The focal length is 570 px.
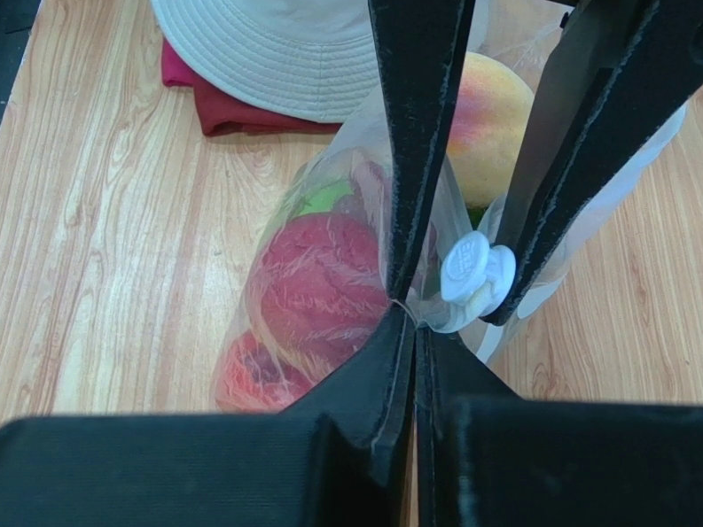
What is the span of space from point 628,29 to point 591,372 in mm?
333

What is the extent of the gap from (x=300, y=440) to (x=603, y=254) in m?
0.415

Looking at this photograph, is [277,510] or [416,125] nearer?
[277,510]

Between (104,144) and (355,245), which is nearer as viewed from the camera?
(355,245)

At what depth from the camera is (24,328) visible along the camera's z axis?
0.348 m

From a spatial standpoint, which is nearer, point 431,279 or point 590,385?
point 431,279

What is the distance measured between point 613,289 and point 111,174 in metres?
0.352

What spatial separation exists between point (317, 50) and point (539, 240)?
0.933ft

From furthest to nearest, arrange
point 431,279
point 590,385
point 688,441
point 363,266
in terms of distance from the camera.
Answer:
point 590,385 > point 363,266 > point 431,279 > point 688,441

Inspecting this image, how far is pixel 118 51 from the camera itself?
1.379 ft

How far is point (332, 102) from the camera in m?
0.385

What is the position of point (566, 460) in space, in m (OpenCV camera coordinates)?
(0.012, 0.011, 0.032)

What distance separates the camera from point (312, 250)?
0.205 meters

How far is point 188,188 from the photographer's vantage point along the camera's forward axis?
389mm

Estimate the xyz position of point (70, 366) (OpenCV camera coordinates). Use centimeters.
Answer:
(-15.8, 5.8, 34.3)

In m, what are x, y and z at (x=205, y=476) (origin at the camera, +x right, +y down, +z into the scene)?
(-0.008, 0.012, 0.034)

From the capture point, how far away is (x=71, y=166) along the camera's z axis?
38.6 centimetres

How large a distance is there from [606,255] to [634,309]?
0.044 metres

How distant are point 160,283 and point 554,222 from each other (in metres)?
0.300

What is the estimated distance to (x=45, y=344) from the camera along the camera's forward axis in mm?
345

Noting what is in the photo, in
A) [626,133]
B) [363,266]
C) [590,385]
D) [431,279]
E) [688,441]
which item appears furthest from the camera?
[590,385]

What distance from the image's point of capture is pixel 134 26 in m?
0.430

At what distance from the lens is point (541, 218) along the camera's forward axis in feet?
0.354
